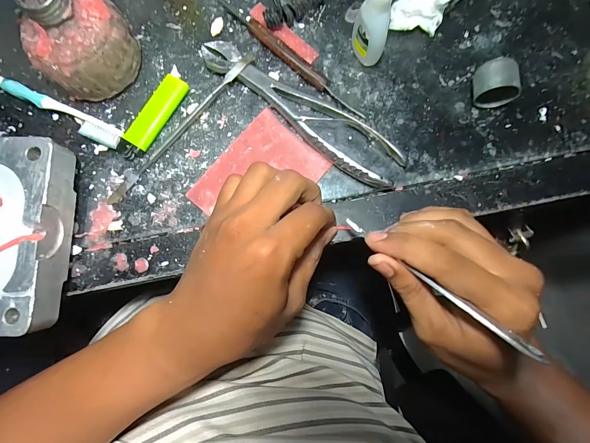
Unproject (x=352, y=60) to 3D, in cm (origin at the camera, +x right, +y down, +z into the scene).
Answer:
(5.0, -14.2, 26.5)

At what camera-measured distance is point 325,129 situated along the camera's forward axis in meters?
0.257

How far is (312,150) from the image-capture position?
253 millimetres

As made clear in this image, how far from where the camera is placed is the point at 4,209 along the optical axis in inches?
8.29

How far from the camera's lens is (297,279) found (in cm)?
20.7

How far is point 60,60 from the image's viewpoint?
22.0 cm

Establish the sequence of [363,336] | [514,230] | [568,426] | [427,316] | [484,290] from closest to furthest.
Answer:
[484,290] → [427,316] → [568,426] → [514,230] → [363,336]

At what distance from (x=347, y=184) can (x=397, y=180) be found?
0.138 ft

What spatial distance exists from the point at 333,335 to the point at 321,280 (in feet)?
0.240

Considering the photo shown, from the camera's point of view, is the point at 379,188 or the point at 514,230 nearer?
the point at 379,188

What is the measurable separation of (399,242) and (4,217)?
0.879ft

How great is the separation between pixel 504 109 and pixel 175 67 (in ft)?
0.938

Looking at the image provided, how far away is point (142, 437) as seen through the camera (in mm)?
221

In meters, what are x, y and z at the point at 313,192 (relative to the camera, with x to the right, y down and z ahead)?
(0.014, -0.021, 0.217)

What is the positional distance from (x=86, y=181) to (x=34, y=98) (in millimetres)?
81

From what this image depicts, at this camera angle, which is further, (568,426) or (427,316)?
(568,426)

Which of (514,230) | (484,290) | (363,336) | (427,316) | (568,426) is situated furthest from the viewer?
(363,336)

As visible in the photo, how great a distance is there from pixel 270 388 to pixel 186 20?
13.07 inches

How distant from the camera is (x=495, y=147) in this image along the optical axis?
0.826 feet

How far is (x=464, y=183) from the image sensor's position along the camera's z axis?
0.250 metres

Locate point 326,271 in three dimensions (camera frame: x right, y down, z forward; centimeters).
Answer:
(4.0, 6.2, 37.5)

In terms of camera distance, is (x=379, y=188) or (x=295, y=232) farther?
(x=379, y=188)

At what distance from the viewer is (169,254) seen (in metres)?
0.246
